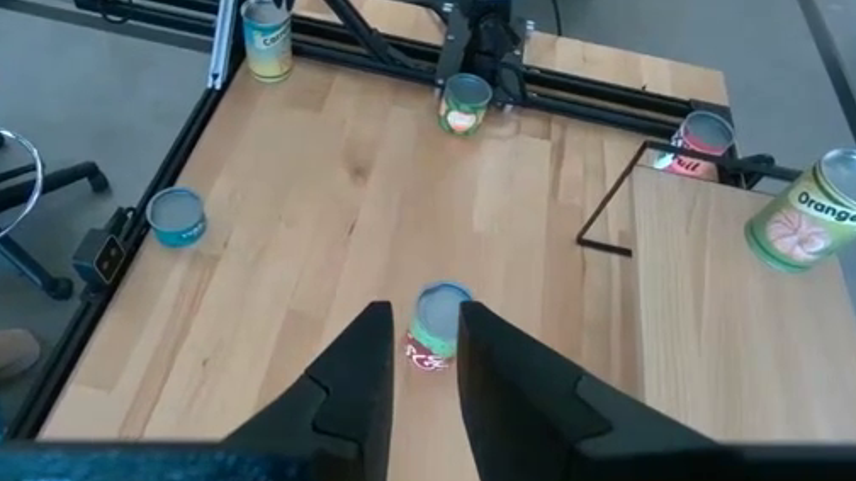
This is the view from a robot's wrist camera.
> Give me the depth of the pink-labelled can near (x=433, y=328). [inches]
20.8in
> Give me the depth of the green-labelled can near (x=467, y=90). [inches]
29.7in
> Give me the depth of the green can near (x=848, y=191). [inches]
17.4in
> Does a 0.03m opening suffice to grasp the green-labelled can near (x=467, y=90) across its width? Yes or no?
no
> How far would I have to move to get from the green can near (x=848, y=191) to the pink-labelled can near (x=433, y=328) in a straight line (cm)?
36.1cm
